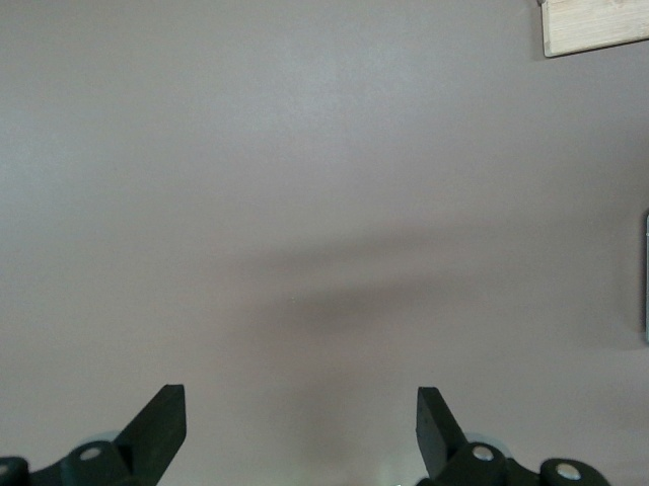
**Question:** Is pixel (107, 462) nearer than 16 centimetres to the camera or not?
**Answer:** yep

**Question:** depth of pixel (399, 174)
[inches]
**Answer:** about 20.2 inches

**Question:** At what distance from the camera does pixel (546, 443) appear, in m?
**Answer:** about 0.597 metres

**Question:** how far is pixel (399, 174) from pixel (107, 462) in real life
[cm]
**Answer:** about 46.5 centimetres

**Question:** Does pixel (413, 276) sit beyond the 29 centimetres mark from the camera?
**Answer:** yep

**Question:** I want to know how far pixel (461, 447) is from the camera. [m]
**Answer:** about 0.112 metres

